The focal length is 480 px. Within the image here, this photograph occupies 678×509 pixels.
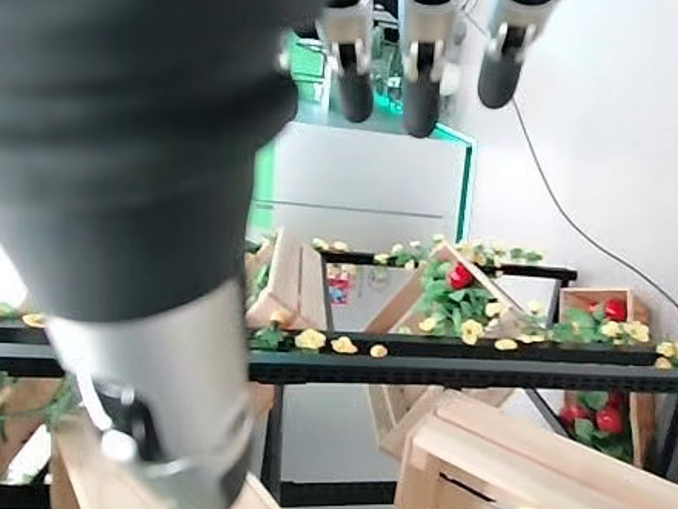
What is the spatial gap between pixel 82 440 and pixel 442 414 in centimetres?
46.0

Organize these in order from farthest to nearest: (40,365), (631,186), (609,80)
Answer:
(609,80) > (631,186) > (40,365)

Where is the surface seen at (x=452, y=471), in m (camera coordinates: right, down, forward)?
(0.174, 0.329, 0.744)

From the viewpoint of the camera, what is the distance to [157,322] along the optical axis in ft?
0.26

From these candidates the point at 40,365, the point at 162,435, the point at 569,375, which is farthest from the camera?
the point at 569,375

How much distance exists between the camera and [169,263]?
0.241ft

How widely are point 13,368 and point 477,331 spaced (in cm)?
75.3

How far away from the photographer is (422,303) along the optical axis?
1400 millimetres

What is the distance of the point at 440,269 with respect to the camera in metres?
1.34

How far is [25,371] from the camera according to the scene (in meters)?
0.66

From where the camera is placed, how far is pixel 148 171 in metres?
0.06

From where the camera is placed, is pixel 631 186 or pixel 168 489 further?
pixel 631 186

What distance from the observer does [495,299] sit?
110.1 cm

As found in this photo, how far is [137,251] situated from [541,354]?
977mm

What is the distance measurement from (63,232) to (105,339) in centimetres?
2.1

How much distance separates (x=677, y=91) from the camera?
1174 mm

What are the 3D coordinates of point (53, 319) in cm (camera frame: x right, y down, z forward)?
(-4.6, 1.0, 8.1)

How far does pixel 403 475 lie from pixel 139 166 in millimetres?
673

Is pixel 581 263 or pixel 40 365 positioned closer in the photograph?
pixel 40 365

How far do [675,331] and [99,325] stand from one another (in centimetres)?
130.6

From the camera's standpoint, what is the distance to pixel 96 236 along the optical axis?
0.222ft

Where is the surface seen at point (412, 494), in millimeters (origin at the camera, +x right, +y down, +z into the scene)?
(103, 330, 679)

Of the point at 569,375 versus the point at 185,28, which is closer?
the point at 185,28
